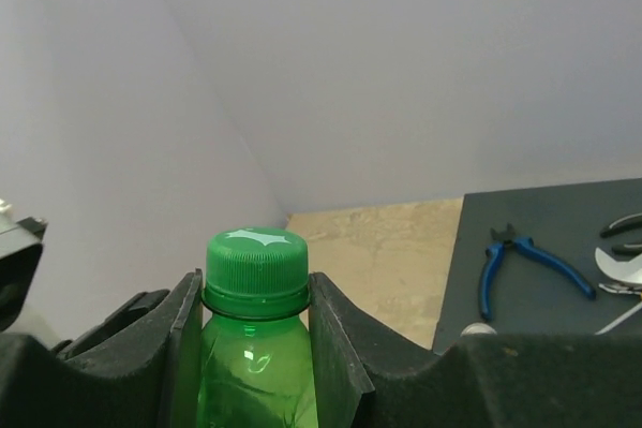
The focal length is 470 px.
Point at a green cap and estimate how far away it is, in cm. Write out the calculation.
Location: (255, 289)
Edges: (206, 273), (308, 273)
Apparent span = 308 - 206 = 102 px
Physical span ~ 2.8 cm
Depth = focal length * physical span / apparent span = 470 * 2.8 / 102 = 12.9 cm
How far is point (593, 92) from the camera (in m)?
0.605
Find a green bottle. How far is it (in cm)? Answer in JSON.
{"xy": [255, 341], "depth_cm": 12.3}
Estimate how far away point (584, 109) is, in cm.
62.3
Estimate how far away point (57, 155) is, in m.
0.625
